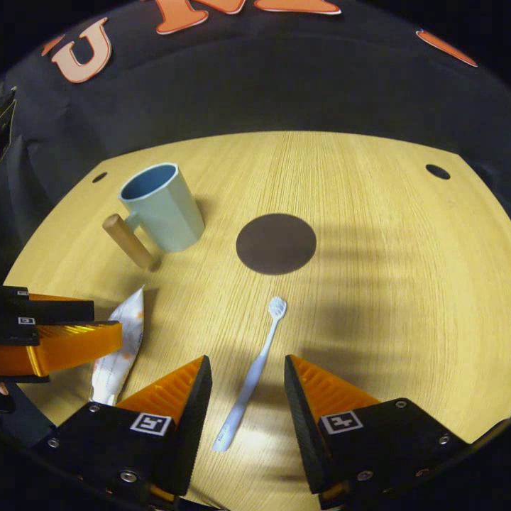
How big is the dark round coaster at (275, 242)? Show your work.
Actual size ≈ 9.6 cm
Edge pixels: (236, 244), (316, 244)
Size in pixels = 316 - 236 = 80 px
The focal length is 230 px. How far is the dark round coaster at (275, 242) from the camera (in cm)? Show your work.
Depth = focal length · actual size / size in pixels = 230 · 9.6 / 80 = 27.6 cm
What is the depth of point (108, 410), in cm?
6.6
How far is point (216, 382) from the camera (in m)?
0.187
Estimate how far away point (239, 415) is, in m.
0.161
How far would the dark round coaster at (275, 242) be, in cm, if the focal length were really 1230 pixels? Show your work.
Depth = focal length · actual size / size in pixels = 1230 · 9.6 / 80 = 147.6 cm
